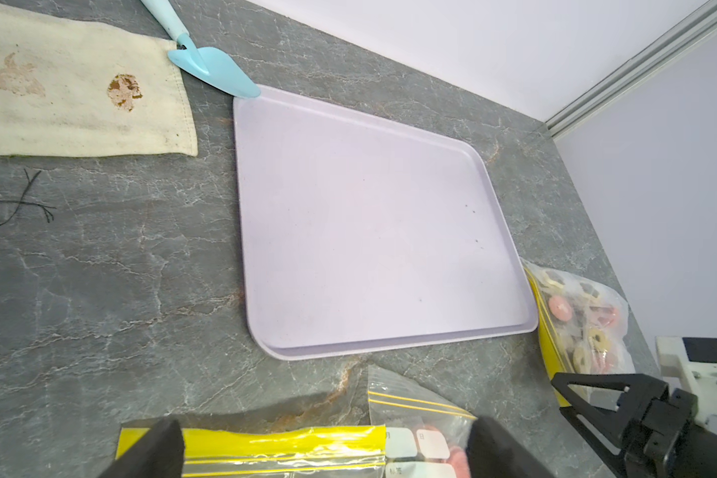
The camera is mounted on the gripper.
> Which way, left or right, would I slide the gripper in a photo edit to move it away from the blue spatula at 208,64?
right
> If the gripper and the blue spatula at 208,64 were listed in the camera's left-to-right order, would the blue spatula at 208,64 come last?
no
